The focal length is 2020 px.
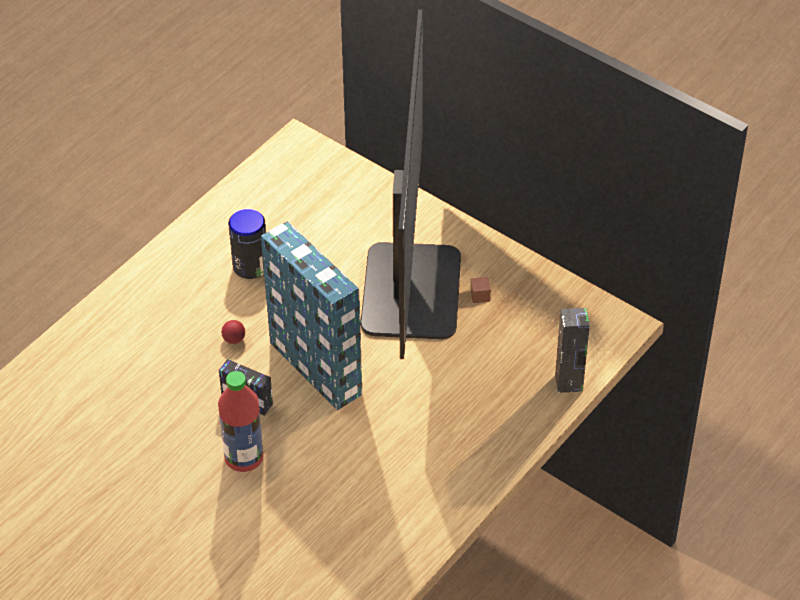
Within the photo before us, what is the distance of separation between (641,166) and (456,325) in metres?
0.439

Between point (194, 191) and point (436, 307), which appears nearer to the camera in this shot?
point (436, 307)

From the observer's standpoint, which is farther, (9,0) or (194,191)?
(9,0)

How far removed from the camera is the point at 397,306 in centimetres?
358.2

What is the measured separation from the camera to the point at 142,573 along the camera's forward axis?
3228 millimetres

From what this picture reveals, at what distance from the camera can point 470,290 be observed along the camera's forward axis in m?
3.618

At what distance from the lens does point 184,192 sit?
5.017 metres

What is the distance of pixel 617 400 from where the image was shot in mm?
4104

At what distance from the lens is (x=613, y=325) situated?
3.563 meters

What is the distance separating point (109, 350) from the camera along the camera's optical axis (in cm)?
353.2

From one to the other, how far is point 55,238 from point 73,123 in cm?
40.1

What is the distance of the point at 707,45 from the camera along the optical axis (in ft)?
17.596

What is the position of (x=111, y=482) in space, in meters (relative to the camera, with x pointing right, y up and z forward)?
(-0.478, -0.303, 3.346)

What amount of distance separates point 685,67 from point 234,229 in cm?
209.8

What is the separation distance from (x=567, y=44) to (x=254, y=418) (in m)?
0.868

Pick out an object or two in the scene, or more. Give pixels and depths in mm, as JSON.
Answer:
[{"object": "box", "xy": [313, 315], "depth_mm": 3318}]

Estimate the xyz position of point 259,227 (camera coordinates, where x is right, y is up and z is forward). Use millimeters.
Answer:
(-248, 128, 3556)
